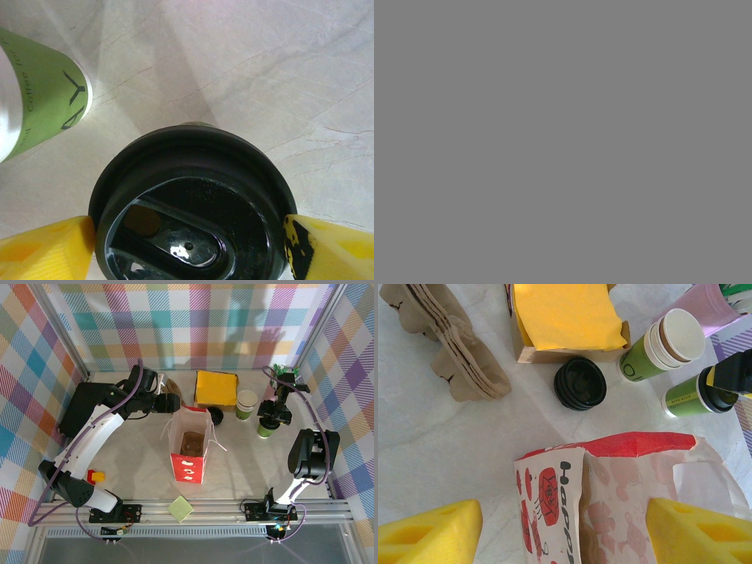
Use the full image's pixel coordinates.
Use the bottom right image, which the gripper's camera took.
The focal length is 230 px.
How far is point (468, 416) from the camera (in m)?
0.352
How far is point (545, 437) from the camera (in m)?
0.394
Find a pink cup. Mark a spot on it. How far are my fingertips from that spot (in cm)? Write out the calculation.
Where the fingertips would meet: at (563, 511), depth ≈ 9.3 cm
Pink cup: at (708, 308), depth ≈ 42.0 cm
Forward = object depth - fingertip depth = 42.0 - 9.3 = 32.7 cm
Right of the fingertips ≈ 27.1 cm
Down from the fingertips ≈ -25.1 cm
Straight-line distance = √(forward² + right² + down²) = √(32.7² + 27.1² + (-25.1)²) = 49.3 cm
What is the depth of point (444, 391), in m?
0.345
